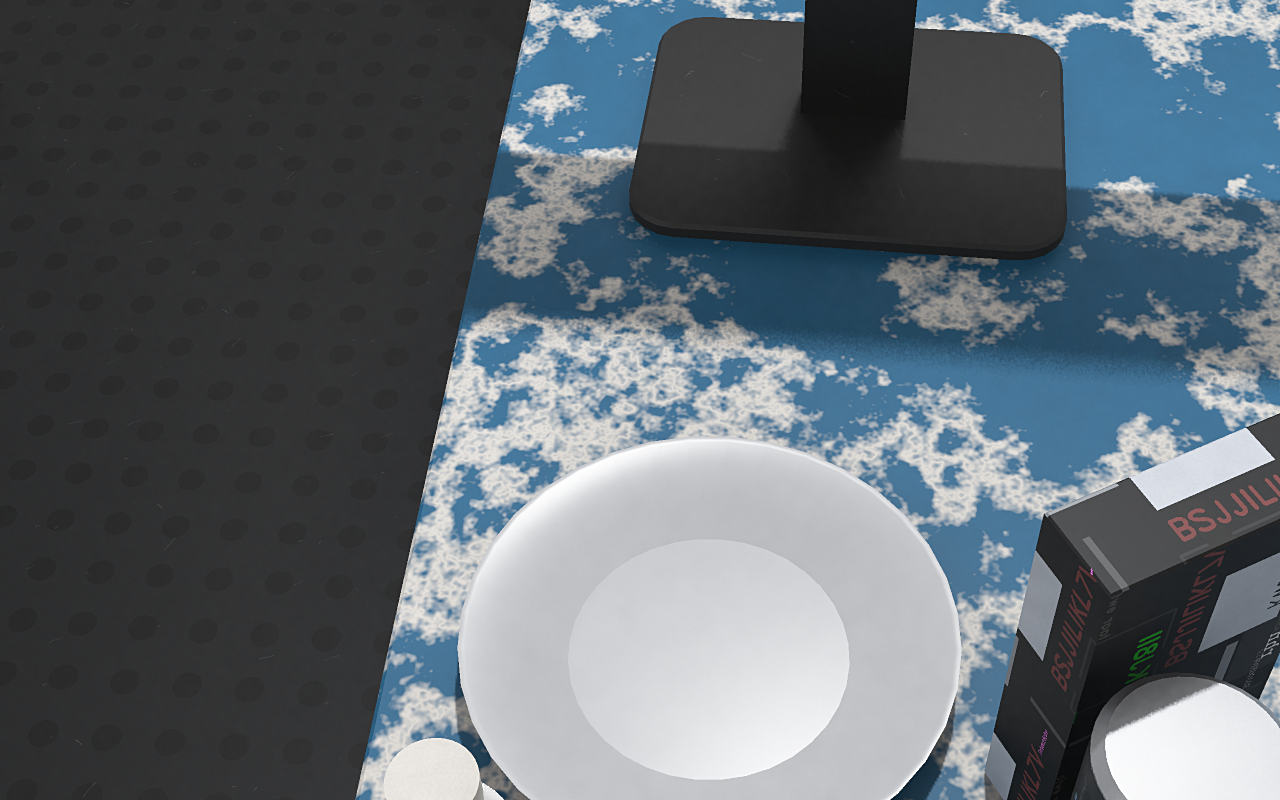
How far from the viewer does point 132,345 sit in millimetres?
1725

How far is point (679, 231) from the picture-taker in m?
0.882

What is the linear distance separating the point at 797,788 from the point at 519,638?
13.0 cm

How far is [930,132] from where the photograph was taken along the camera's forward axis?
0.917 meters

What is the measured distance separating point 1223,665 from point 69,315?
1385mm

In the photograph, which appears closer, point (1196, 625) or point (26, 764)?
point (1196, 625)

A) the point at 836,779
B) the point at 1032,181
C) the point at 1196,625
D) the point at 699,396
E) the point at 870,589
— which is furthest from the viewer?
the point at 1032,181

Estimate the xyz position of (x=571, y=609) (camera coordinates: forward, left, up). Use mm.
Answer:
(739, 29, -88)

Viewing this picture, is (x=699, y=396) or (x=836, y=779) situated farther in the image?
(x=699, y=396)

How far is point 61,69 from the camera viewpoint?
2.007 meters

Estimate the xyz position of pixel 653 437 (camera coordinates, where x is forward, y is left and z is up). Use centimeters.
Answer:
(80.5, -0.6, -1.7)

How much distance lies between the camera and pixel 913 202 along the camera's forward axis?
884 mm

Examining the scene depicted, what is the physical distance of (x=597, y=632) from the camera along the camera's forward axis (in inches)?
28.85

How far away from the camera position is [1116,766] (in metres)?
0.554

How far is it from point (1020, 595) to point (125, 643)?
0.975m

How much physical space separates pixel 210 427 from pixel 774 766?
3.519 feet

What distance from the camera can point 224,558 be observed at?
1555 millimetres
